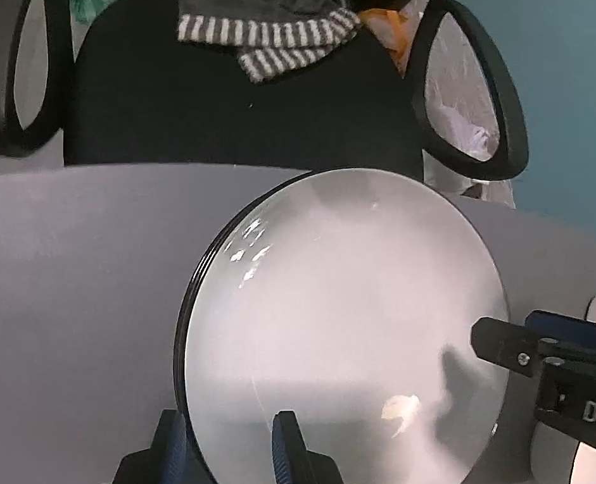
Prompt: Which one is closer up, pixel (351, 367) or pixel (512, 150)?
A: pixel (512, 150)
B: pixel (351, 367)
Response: B

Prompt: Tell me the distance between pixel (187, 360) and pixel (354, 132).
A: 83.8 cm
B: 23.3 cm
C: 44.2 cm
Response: C

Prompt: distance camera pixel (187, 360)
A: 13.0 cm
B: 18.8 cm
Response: A

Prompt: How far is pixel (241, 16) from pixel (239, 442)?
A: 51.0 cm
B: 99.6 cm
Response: A

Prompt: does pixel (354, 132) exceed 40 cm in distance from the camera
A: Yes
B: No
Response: A

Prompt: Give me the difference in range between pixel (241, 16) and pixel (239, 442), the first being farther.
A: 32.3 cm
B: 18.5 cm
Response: A

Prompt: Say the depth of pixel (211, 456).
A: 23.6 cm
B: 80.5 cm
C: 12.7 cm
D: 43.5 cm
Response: C

